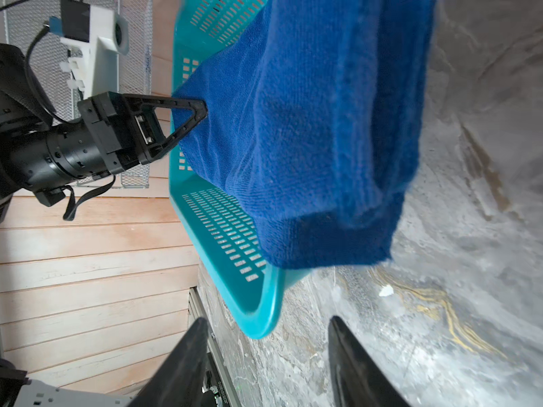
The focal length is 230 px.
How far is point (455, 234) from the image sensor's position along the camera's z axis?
135 millimetres

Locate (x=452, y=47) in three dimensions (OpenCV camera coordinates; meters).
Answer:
(0.106, -0.086, 0.134)

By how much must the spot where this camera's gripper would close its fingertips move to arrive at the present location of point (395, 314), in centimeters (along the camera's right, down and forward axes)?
(9.1, 2.5, 7.1)

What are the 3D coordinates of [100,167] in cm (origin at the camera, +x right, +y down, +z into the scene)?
(-17.8, -3.5, 23.3)

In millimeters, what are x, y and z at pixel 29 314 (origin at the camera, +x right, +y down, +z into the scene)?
(-554, 239, 512)

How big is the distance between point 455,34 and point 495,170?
0.255ft

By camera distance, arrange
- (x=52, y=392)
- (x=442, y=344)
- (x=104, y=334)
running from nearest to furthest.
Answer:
1. (x=442, y=344)
2. (x=52, y=392)
3. (x=104, y=334)

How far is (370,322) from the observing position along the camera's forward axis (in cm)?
18.3

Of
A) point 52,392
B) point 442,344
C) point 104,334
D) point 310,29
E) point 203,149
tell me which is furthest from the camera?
point 104,334

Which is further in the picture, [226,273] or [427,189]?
[226,273]

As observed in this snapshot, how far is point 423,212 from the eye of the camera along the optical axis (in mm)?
149

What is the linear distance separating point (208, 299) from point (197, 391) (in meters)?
0.53

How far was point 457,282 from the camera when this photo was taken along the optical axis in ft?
0.44

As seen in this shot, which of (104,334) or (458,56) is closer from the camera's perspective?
(458,56)

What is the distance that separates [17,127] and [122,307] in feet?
1.80

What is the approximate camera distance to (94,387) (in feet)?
2.08

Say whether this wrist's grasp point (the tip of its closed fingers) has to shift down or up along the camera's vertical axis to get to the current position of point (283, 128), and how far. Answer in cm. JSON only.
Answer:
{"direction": "up", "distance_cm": 7.7}

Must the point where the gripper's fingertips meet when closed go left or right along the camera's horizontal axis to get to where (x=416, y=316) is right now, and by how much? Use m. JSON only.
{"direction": "right", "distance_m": 0.099}

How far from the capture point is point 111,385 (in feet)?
2.16

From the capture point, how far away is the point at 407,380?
0.524 ft

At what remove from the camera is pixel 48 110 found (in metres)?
0.23

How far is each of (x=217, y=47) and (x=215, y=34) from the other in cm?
2.4

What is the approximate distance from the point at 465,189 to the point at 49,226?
0.70 metres

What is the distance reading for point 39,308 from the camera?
51.8cm

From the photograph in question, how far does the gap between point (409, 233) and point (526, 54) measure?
4.00 inches

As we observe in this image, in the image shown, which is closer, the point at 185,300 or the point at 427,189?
the point at 427,189

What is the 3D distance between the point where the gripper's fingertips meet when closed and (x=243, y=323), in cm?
4.6
